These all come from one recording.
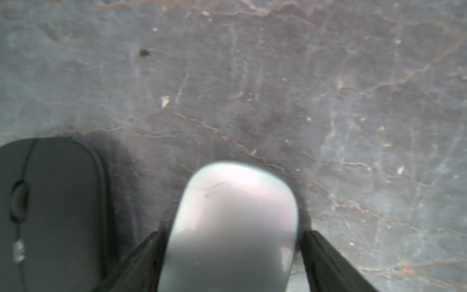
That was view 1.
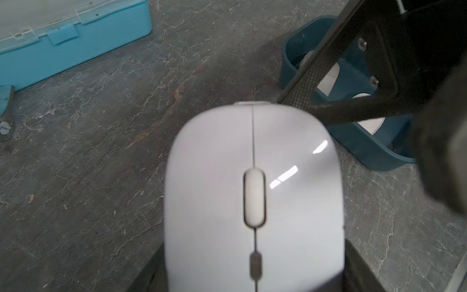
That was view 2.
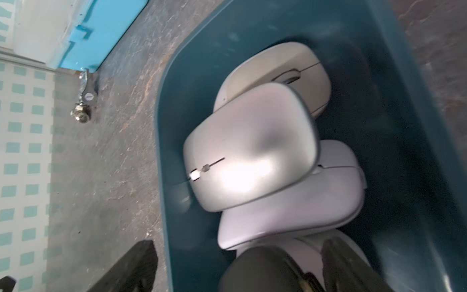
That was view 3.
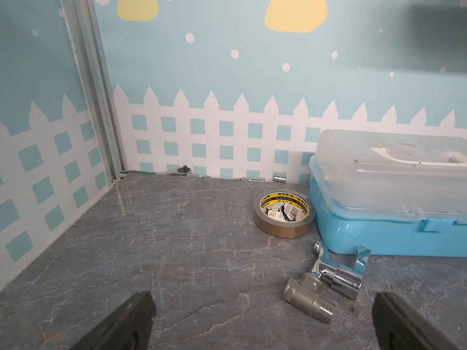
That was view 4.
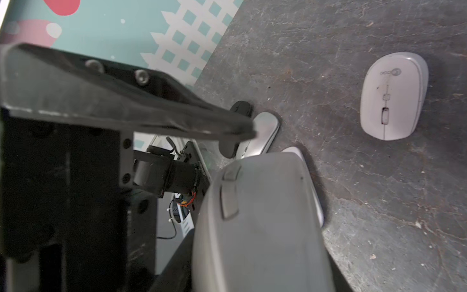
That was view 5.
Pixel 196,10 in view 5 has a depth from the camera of 58 cm.
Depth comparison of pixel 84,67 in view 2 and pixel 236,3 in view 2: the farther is pixel 236,3 in view 2.
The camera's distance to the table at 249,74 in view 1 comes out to 8 cm.
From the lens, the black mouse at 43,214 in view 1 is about 7 cm away.
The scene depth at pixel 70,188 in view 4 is 43 cm.
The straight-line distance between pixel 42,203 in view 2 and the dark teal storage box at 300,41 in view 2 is 40 cm.
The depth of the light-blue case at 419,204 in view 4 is 26 cm.
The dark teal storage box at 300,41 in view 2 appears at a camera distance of 38 cm.
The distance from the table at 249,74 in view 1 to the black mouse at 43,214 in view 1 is 10 cm.
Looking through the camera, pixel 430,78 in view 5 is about 22 cm away.
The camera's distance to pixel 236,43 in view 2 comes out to 43 cm.
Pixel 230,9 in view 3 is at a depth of 14 cm.
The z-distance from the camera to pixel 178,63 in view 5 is 64 cm.
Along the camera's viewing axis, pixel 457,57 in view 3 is 11 cm out.
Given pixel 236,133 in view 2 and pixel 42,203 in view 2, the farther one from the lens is pixel 42,203 in view 2.
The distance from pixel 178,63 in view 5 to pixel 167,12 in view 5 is 13 cm.
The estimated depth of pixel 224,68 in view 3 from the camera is 19 cm.
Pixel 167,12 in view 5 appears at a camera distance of 56 cm.
